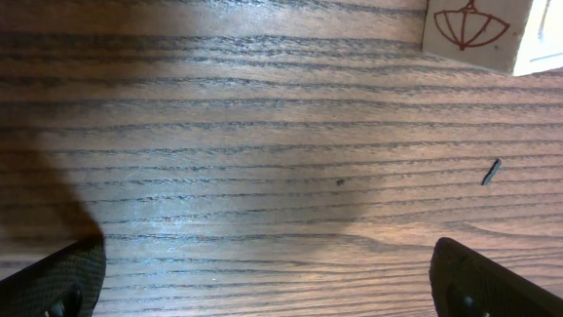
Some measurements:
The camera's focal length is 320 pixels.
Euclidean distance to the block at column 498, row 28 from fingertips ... 86 millimetres
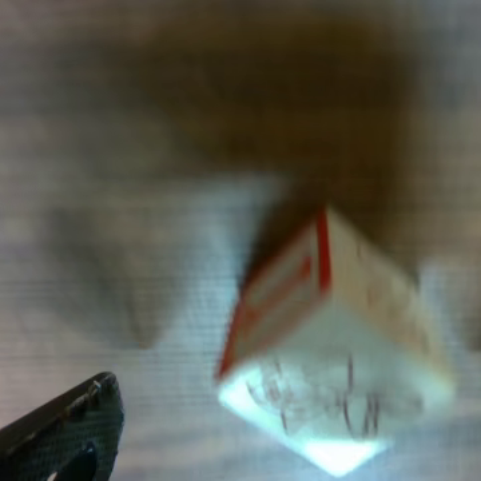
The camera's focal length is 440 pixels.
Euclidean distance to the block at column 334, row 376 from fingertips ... 29 millimetres
